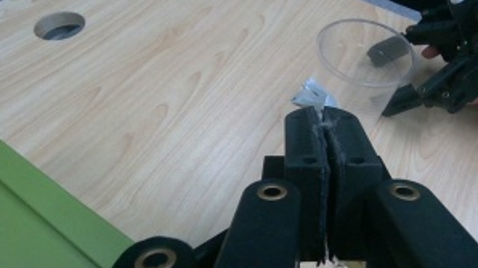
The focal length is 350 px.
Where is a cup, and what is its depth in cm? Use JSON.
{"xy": [366, 53], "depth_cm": 27.6}
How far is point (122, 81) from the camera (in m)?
0.329
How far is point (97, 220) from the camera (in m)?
0.118
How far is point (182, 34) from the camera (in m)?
0.376
